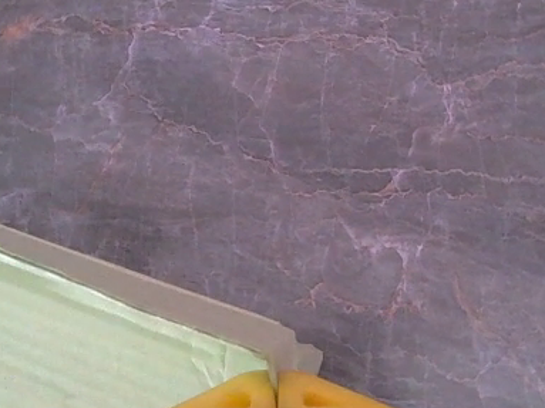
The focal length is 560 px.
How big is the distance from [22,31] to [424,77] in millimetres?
195

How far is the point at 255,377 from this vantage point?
88mm

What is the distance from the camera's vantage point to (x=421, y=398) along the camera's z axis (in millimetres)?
209

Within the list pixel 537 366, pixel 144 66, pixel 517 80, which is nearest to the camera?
pixel 537 366

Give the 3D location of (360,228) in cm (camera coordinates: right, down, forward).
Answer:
(3.6, 1.0, 22.8)

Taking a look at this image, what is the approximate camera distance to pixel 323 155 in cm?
23.7

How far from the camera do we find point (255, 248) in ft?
0.76

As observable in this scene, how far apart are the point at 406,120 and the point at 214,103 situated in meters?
0.09

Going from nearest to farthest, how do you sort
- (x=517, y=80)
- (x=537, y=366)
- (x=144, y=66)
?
1. (x=537, y=366)
2. (x=517, y=80)
3. (x=144, y=66)

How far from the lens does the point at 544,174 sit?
22.4 cm

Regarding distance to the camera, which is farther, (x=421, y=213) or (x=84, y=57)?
(x=84, y=57)

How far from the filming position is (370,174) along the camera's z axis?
23.3cm

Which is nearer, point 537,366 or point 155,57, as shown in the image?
point 537,366

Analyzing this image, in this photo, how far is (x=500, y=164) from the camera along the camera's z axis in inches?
8.94

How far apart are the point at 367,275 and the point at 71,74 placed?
165 millimetres

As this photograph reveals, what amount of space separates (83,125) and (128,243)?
0.06 m

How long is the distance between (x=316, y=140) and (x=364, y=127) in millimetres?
21

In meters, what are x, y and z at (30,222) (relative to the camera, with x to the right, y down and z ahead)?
(-0.107, 0.008, 0.246)

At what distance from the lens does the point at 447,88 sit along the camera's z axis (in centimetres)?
23.8

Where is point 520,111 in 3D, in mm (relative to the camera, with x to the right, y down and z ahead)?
(104, -39, 231)

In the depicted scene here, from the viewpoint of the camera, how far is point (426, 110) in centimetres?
23.7

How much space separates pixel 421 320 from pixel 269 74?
0.406 ft

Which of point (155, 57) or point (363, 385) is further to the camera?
point (155, 57)
